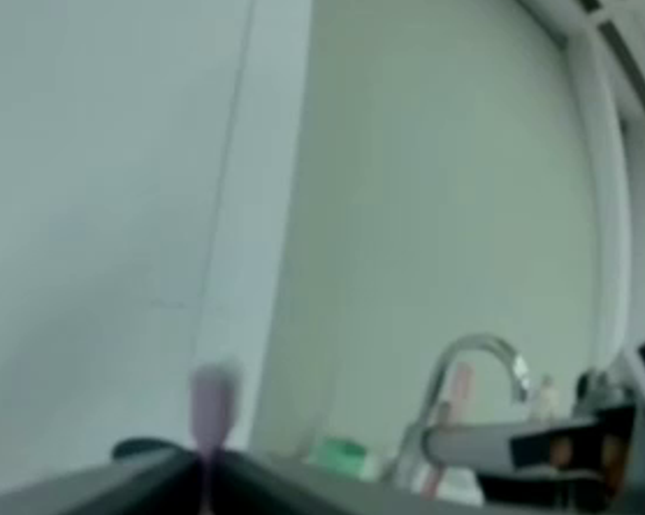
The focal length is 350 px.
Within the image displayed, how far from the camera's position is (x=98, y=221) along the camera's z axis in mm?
323

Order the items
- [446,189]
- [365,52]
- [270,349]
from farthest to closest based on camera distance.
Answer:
[446,189]
[365,52]
[270,349]

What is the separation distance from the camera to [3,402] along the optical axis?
0.246 meters

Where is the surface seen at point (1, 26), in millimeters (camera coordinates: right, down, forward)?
(-356, -299, 261)

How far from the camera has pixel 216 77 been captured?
413mm

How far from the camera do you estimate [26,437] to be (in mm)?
256

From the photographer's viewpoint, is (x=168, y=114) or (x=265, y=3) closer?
(x=168, y=114)

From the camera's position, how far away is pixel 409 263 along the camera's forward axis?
779mm

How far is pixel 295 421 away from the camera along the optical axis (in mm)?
602

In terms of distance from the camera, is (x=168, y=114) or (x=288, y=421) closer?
(x=168, y=114)

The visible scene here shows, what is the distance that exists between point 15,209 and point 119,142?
5.56 inches

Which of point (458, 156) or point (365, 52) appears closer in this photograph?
point (365, 52)

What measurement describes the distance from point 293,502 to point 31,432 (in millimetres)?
376

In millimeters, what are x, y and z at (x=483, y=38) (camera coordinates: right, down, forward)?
(577, -717, 1111)

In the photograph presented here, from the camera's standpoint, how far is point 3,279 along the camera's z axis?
0.259 m

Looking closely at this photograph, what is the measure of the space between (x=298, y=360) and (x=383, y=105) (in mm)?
573

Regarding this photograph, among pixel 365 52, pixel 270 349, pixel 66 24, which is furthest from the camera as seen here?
pixel 365 52

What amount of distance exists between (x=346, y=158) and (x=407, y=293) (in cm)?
30.4

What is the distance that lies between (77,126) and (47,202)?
0.318ft

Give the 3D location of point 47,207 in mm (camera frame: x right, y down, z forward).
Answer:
(-284, -59, 291)

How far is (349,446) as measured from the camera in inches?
16.89

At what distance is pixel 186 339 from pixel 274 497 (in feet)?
1.075

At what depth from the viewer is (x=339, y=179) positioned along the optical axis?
0.690 metres
